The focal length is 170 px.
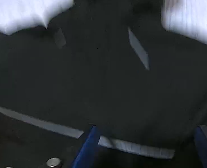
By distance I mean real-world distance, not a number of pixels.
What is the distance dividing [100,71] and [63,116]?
0.276 feet

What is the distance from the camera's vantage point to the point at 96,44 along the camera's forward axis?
0.963ft

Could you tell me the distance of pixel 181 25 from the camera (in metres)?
0.314

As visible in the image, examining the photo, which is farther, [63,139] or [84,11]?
[84,11]

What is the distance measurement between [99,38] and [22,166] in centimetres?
23.5

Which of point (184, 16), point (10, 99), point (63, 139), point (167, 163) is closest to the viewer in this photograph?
point (167, 163)

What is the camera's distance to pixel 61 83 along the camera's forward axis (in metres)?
0.263

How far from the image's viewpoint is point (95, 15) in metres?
0.337

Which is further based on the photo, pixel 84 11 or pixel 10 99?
pixel 84 11

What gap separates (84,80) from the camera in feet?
0.840

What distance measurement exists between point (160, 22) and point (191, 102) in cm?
16.7

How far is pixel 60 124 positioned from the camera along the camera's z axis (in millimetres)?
219

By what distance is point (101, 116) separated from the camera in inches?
8.44

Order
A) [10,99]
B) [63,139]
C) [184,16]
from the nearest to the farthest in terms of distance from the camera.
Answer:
[63,139], [10,99], [184,16]

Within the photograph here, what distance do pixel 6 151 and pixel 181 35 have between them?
12.79 inches

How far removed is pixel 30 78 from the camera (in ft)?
0.927

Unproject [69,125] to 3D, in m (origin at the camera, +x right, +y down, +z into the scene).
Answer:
(-0.045, 0.051, 0.216)

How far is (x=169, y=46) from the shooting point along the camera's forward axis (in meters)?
0.255

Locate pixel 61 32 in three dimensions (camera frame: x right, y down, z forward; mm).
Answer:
(-89, -101, 337)

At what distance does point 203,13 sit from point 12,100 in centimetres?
42.8

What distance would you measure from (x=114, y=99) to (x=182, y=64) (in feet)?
0.357

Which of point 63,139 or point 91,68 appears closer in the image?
point 63,139

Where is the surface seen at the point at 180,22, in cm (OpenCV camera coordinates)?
(15.5, -13.2, 32.3)
